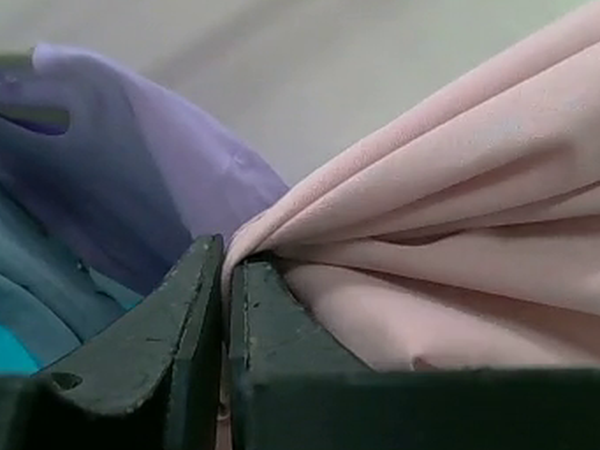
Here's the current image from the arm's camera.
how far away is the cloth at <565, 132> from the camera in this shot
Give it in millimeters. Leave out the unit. 109
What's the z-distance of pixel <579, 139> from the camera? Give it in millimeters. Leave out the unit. 110
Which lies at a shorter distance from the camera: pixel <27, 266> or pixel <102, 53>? pixel <27, 266>
